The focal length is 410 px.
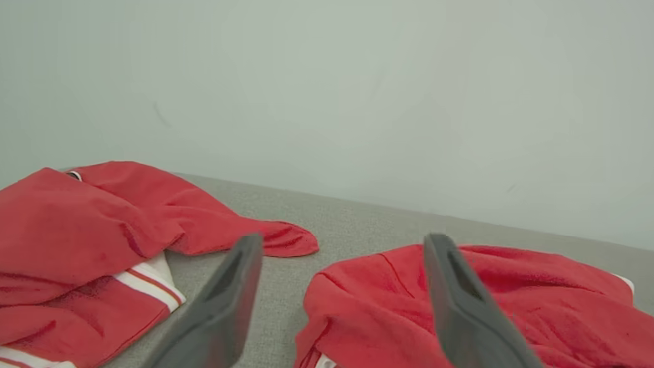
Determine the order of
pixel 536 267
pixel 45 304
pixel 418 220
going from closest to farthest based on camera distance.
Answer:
pixel 45 304 → pixel 536 267 → pixel 418 220

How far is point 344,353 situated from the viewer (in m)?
0.21

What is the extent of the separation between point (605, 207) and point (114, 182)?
0.74 meters

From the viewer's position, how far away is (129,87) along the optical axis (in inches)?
23.53

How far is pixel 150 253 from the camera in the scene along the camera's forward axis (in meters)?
0.29

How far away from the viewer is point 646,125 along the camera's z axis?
2.045 ft

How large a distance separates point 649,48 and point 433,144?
338 mm

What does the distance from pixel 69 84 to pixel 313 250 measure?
47.6cm

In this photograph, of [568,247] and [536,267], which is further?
[568,247]

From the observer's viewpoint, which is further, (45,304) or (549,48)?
(549,48)

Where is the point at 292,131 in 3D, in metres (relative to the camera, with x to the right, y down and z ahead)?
(-0.053, -0.078, 0.622)

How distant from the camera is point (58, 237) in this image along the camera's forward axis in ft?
0.83

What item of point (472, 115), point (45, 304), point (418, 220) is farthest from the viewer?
point (472, 115)

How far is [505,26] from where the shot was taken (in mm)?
566

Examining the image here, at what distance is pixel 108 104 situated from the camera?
60.8 cm

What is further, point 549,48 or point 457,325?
point 549,48

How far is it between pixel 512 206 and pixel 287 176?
0.38m

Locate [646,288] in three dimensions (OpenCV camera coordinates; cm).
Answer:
(34.2, 11.1, 41.7)

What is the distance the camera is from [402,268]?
0.948ft

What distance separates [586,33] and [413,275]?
0.50m

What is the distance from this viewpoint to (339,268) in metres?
0.26

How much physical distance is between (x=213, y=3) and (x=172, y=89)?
13.4 cm

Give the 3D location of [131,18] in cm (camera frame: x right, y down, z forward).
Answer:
(-26.4, -22.3, 56.2)
